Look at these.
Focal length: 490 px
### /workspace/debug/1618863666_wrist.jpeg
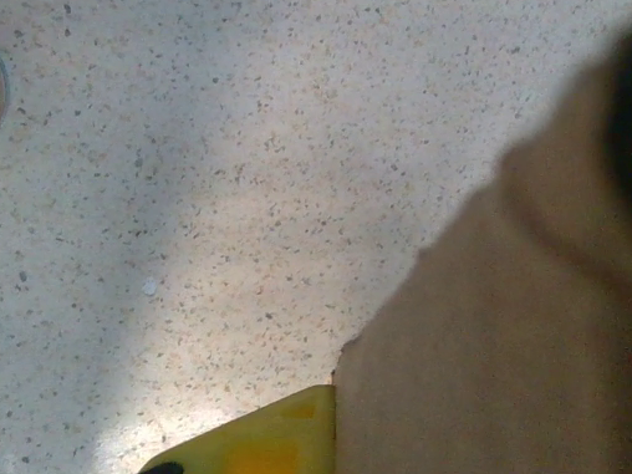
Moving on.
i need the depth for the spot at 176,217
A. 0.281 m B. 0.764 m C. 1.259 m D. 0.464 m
A
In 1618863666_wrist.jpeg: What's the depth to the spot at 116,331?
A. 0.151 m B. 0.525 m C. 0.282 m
C
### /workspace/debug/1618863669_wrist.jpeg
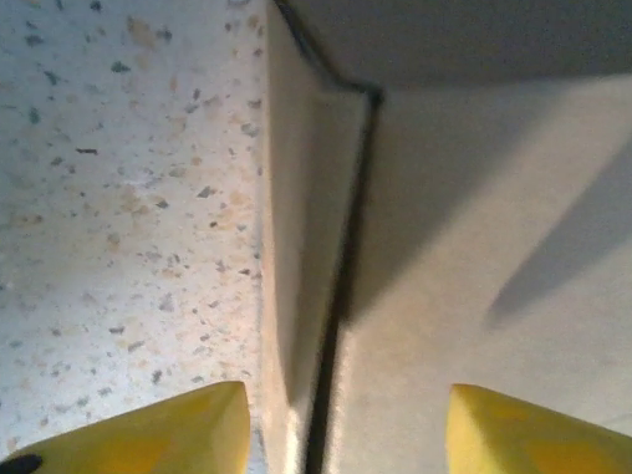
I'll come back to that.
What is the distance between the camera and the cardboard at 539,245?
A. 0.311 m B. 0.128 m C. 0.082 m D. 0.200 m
C
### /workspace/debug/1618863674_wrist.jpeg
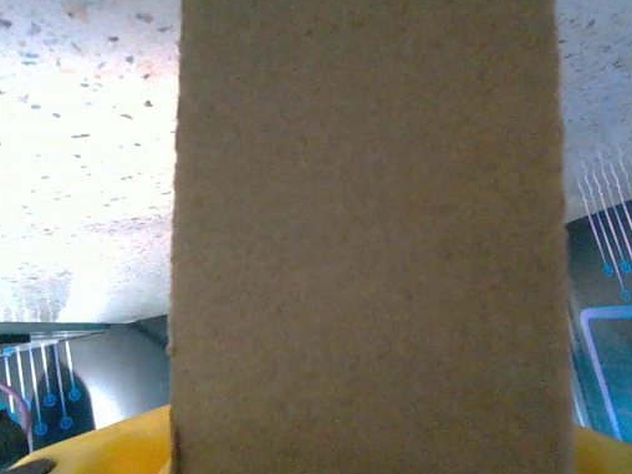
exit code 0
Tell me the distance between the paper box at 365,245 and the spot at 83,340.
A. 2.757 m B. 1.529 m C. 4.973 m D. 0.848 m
D
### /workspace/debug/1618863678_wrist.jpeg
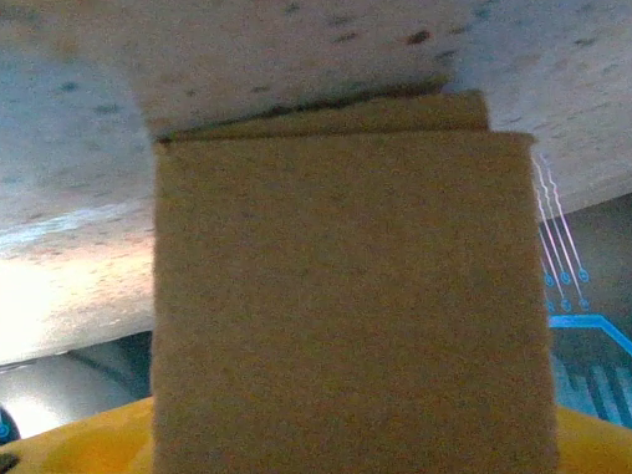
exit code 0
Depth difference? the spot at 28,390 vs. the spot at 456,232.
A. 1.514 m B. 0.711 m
B
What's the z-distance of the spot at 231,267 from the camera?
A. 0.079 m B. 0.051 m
B
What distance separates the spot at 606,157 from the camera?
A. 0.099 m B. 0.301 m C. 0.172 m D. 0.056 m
C
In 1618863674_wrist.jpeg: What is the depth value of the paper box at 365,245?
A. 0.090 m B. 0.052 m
B
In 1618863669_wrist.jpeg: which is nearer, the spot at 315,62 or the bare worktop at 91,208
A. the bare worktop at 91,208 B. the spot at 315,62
B
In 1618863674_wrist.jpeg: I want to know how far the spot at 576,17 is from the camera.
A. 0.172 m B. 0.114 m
B
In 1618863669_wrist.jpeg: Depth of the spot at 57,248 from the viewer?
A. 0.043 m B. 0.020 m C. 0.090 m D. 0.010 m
C
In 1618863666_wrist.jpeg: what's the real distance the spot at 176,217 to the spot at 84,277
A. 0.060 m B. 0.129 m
A
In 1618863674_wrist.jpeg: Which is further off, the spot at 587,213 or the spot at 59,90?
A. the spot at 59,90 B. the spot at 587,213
B
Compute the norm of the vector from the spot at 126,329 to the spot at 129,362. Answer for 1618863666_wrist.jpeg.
0.020 m.
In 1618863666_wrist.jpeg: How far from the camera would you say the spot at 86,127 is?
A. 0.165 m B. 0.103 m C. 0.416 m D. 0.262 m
D
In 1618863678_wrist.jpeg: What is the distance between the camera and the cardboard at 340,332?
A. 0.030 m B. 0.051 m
B
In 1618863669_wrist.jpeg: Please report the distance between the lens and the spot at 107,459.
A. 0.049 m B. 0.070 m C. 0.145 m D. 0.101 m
B
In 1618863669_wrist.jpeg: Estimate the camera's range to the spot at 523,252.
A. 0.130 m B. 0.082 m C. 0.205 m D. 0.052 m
B
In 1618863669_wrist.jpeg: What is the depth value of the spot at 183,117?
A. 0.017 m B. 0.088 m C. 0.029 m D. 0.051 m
B
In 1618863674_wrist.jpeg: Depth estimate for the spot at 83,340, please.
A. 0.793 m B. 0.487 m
A
